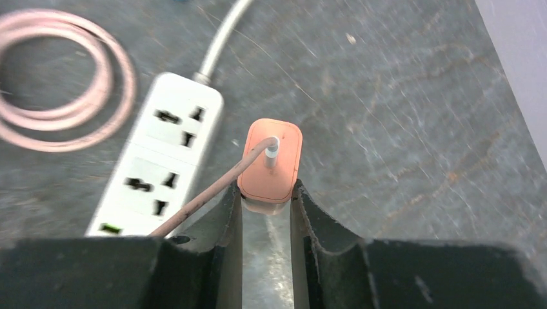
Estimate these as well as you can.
Estimate how far from the lens the point at (x=487, y=98) is.

270 mm

How far is the point at (x=230, y=121) from where the picture was taken?

227 mm

From the camera, how far is the point at (x=418, y=188)?

246 mm

How far into the scene is the point at (x=53, y=236), counting from the camera?

197 mm

Given the point at (x=102, y=218) and the point at (x=257, y=118), return the one closer to the camera.

the point at (x=102, y=218)

please estimate depth for the point at (x=17, y=171)

199 mm

Tell me the distance between the point at (x=17, y=171) and the point at (x=418, y=188).

317 mm

In the actual world, the point at (x=230, y=121) is how far from the point at (x=53, y=236)?

152 mm

